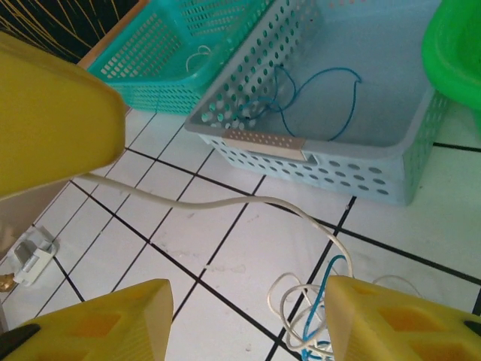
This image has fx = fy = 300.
Question: Compute the distance from the fingertips to the bright green basket at (452,47). Answer in a sentence.
Answer: The bright green basket at (452,47) is 0.192 m away.

